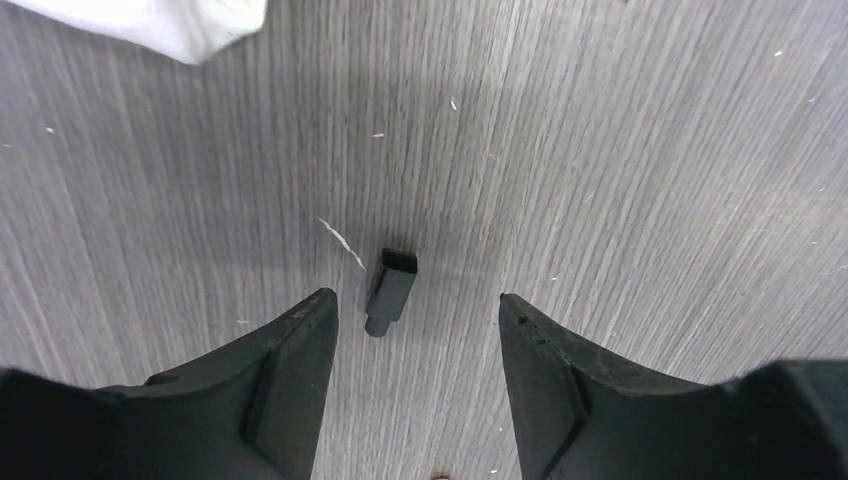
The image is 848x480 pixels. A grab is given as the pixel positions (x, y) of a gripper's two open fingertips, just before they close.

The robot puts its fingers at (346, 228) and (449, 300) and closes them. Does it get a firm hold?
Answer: Yes

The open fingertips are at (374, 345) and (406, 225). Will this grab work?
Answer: Yes

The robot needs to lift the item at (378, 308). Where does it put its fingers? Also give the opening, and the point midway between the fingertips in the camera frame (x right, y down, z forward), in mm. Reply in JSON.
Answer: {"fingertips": [[340, 280], [432, 300]], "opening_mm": 35, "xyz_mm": [-14, 18, 162]}

